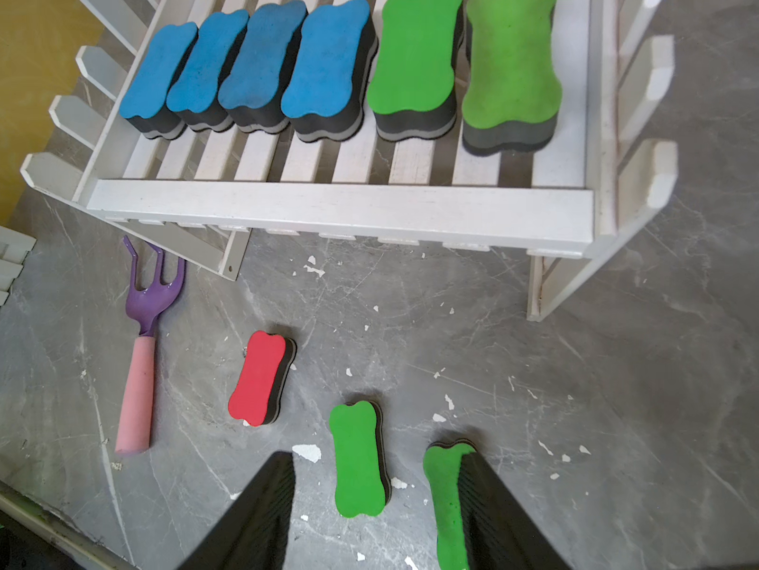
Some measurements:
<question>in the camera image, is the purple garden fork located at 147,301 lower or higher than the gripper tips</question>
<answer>Higher</answer>
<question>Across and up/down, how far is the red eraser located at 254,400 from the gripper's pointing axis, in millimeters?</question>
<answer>98 millimeters left, then 111 millimeters down</answer>
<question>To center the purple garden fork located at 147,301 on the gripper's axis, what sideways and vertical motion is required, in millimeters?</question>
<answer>246 millimeters left, then 81 millimeters down</answer>
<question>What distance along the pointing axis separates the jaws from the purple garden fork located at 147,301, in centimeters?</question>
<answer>About 24.1 centimeters</answer>
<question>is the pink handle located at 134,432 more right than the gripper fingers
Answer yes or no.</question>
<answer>No</answer>
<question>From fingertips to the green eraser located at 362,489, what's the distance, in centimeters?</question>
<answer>About 15.9 centimeters</answer>
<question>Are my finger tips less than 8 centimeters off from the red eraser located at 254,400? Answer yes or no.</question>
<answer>No</answer>
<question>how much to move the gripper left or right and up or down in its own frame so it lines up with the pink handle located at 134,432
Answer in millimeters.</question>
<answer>219 millimeters left, then 155 millimeters down</answer>
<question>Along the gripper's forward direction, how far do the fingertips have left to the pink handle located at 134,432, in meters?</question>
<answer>About 0.143 meters</answer>
